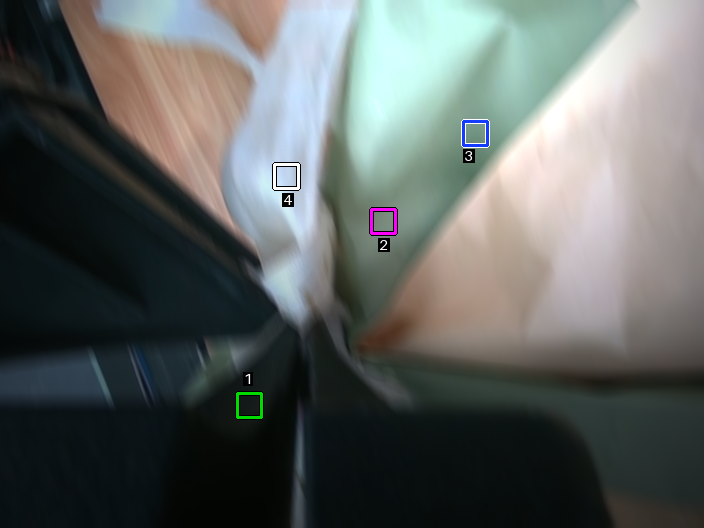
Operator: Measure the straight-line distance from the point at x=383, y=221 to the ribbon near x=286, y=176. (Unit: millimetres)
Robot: 28
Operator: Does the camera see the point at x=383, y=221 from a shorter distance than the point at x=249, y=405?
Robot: no
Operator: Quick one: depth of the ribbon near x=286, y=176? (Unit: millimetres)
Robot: 123
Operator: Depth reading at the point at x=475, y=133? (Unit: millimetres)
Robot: 113
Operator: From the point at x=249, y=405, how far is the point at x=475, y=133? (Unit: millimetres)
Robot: 80
